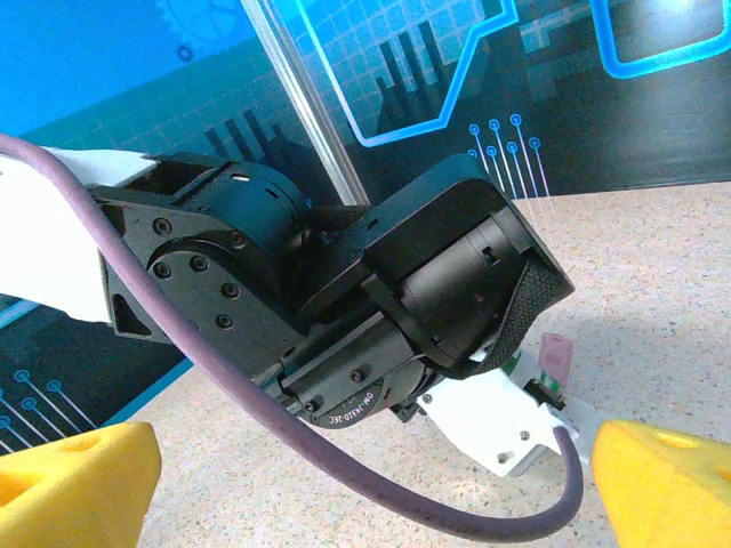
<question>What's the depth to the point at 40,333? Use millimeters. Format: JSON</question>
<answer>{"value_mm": 648}</answer>
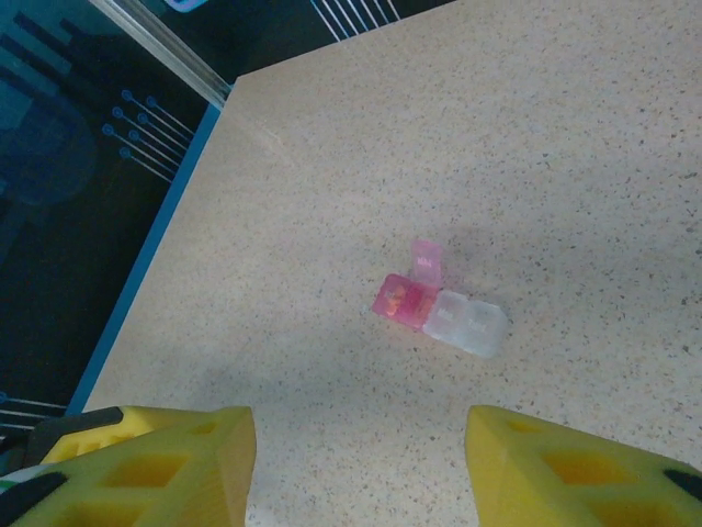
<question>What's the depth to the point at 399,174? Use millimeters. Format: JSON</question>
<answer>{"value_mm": 472}</answer>
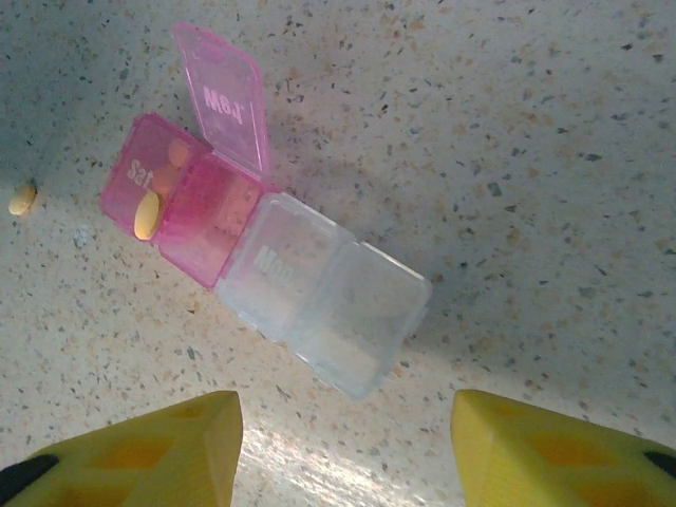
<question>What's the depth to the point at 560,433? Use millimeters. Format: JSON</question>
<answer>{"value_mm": 70}</answer>
